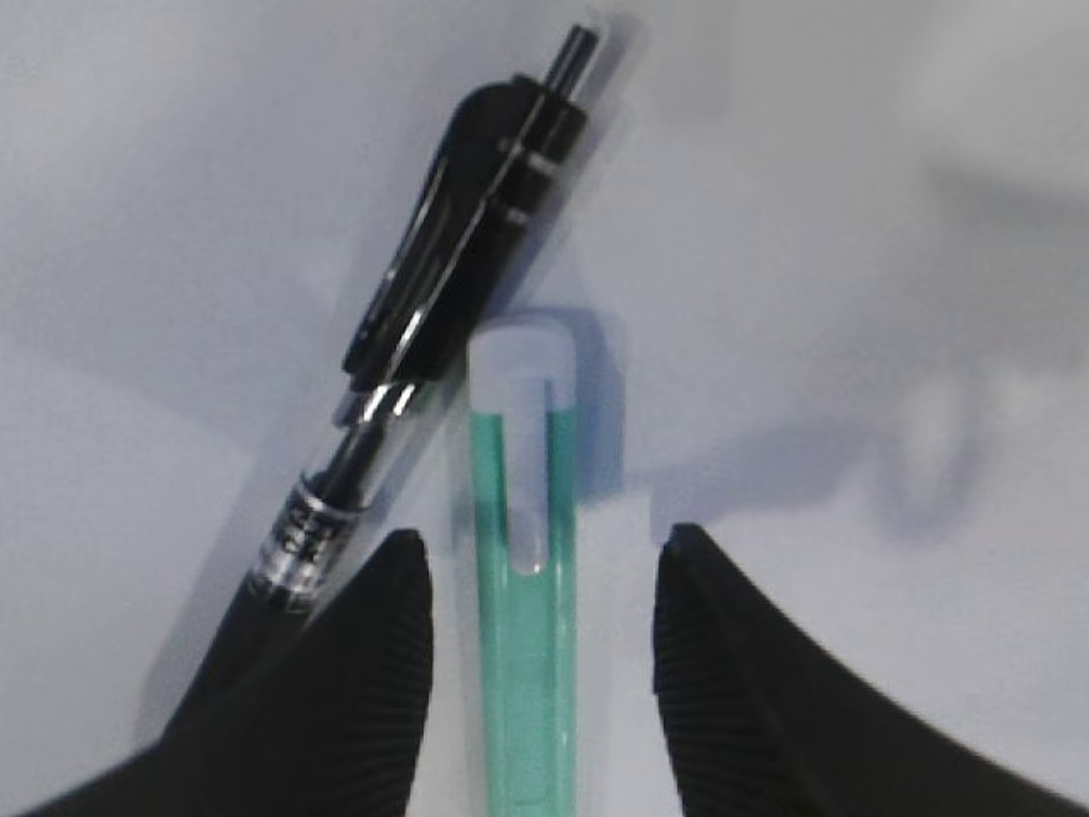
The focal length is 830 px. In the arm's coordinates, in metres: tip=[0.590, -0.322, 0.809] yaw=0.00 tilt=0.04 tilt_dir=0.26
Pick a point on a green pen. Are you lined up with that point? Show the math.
Green pen: at (524, 564)
Spot straight below the gripper: (538, 546)
Gap right in the image ≈ -0.002 m
Gap up in the image ≈ -0.002 m
Image right, in the arm's axes = (cos(yaw), sin(yaw)) = (cos(0.00), sin(0.00)) = (1.000, 0.000)
Image up, in the arm's axes = (-sin(yaw), cos(yaw)) = (0.000, 1.000)
Move = gap right × image right + gap up × image up = -0.002 × (1.000, 0.000) + (-0.002) × (0.000, 1.000) = (-0.002, -0.002) m
Goal = tip + move = (0.590, -0.322) + (-0.002, -0.002) = (0.588, -0.324) m
Length of the move = √((-0.002)² + (-0.002)²) = 0.003 m
Lined up (within 0.02 m)? 0.003 < 0.02, so yes
